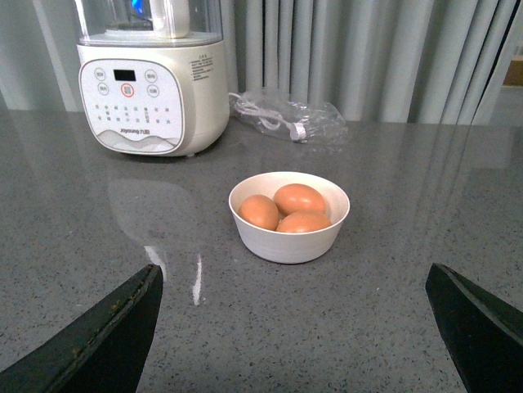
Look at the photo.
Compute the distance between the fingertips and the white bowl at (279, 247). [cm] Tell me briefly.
Distance is 19.2 cm.

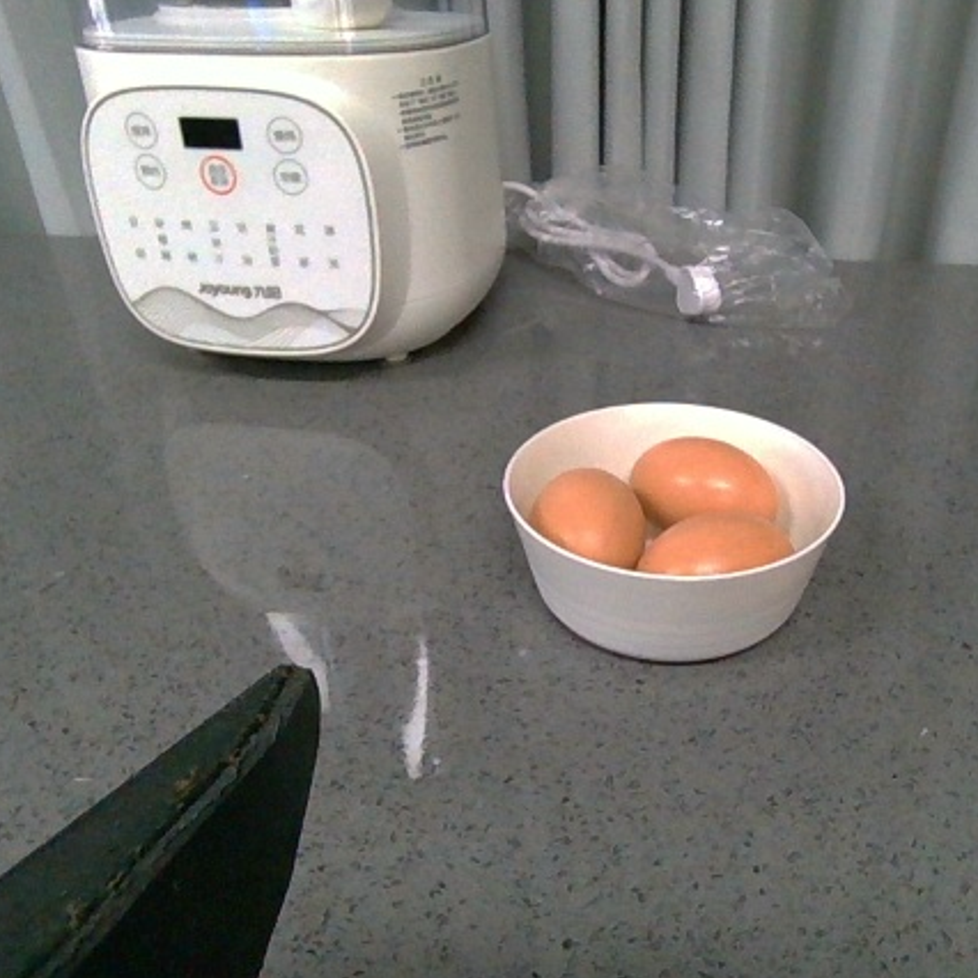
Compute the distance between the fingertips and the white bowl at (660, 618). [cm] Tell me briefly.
Distance is 19.0 cm.

